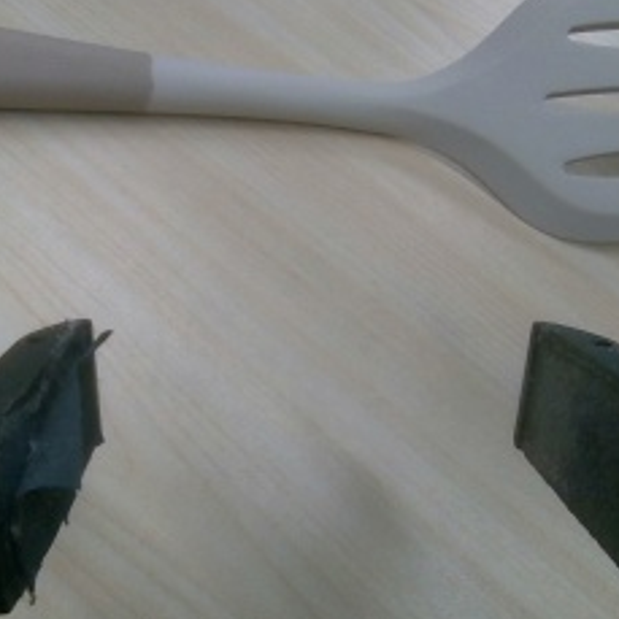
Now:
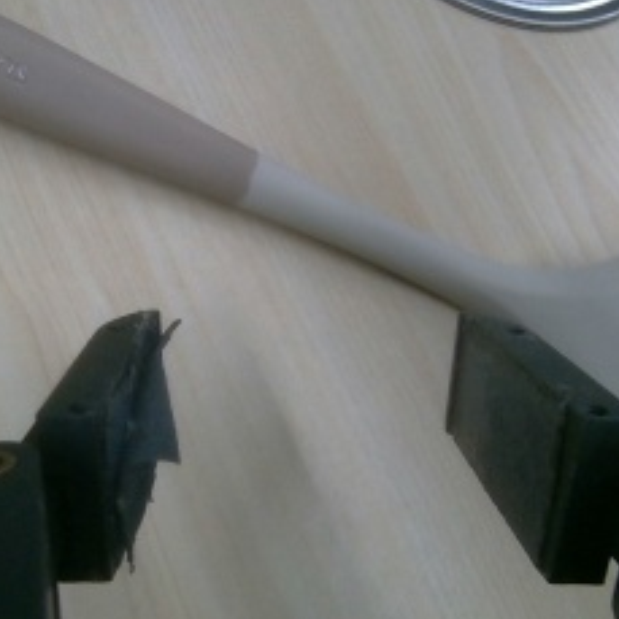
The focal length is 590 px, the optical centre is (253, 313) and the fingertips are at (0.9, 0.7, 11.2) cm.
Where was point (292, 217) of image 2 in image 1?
[202, 102]
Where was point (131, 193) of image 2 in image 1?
[45, 134]
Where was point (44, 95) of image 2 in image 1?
out of view
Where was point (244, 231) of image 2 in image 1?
[164, 132]
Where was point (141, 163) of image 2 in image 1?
[45, 98]
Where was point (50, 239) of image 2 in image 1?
out of view
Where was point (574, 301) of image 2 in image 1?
[463, 85]
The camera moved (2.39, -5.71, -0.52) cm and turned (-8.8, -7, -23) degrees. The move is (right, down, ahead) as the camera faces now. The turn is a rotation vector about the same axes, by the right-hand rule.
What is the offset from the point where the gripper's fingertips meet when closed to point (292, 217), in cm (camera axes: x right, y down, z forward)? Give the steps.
Same point in image 1: (202, 102)
Lens distortion: small
Without the rotation = (202, 102) rotated by (8.8, 7, 23) degrees = (384, 5)
Parallax in y = 5 - 217 = -212 px
Pixels from centre = 5 - 313 = -308 px
Depth = (focal length * move down - pixels from centre * move ahead) / parallax = (590 * (-5.71) - (-308) * (-0.52)) / (-212) = (-3368.9 - 160.16) / (-212) = -3529.06 / (-212) = 16.6 cm
Right of the camera = (x - centre x) * depth / focal length = (292 - 253) * 16.6 / 590 = 1.1 cm
Down from the camera = (y - centre y) * depth / focal length = (217 - 313) * 16.6 / 590 = -2.7 cm
From the fingertips = (right, down, depth) - fingertips = (1.1, -2.7, 16.6) - (0.9, 0.7, 11.2) = (0.2, -3.4, 5.4) cm
Between the fingers? no
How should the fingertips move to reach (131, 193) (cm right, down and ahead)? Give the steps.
Same point in image 1: (45, 134)
Lens distortion: small
Without the rotation = (45, 134) rotated by (8.8, 7, 23) degrees = (217, -19)
Parallax in y = -19 - 193 = -212 px
Pixels from centre = -19 - 313 = -332 px
Depth = (focal length * move down - pixels from centre * move ahead) / parallax = (590 * (-5.71) - (-332) * (-0.52)) / (-212) = (-3368.9 - 172.64) / (-212) = -3541.54 / (-212) = 16.7 cm
Right of the camera = (x - centre x) * depth / focal length = (131 - 253) * 16.7 / 590 = -3.5 cm
Down from the camera = (y - centre y) * depth / focal length = (193 - 313) * 16.7 / 590 = -3.4 cm
From the fingertips = (right, down, depth) - fingertips = (-3.5, -3.4, 16.7) - (0.9, 0.7, 11.2) = (-4.4, -4.1, 5.5) cm
Between the fingers? no
